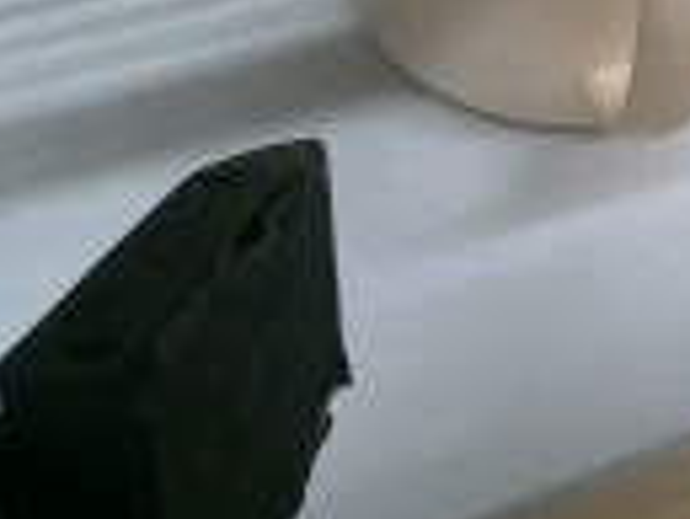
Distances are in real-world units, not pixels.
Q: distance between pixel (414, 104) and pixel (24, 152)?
6.6 cm.
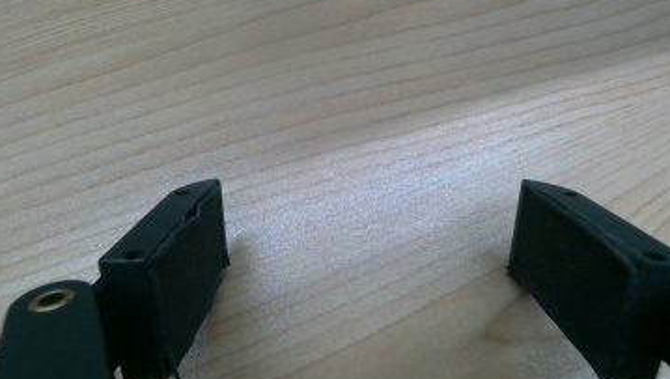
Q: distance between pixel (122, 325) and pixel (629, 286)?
7.8 cm.
